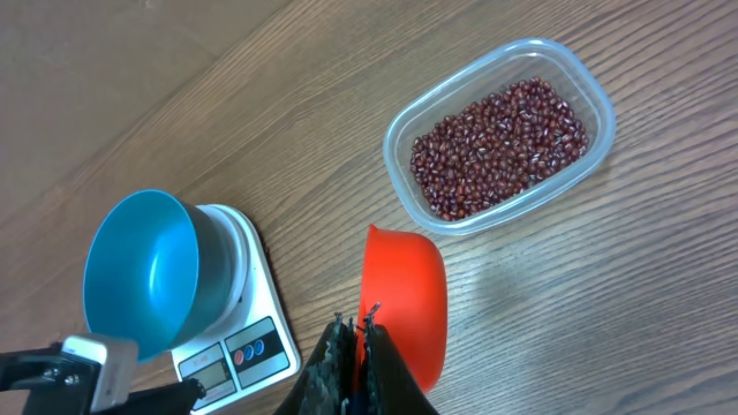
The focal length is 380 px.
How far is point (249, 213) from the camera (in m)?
0.451
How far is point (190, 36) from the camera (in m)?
0.490
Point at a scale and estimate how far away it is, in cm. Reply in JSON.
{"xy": [242, 356], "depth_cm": 39.3}
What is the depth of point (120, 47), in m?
0.470
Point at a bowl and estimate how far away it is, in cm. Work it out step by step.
Position in the image: (528, 58)
Edge pixels: (401, 200), (594, 79)
Size in the image = √((594 − 401)² + (200 − 79)²) = 228 px
Physical size ≈ 15.8 cm
Distance = focal length × physical size / size in the image = 380 × 15.8 / 228 = 26.3 cm
